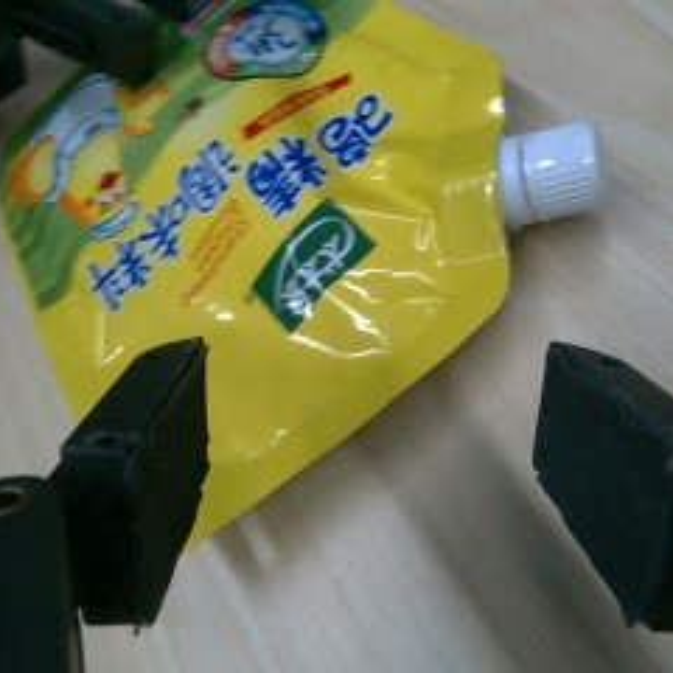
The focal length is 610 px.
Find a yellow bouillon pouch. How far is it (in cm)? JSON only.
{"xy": [253, 206], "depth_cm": 16.5}
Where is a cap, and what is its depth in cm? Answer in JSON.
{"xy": [551, 166], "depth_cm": 13.5}
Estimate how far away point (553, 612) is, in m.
0.123
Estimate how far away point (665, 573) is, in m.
0.069
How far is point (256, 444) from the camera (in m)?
0.145
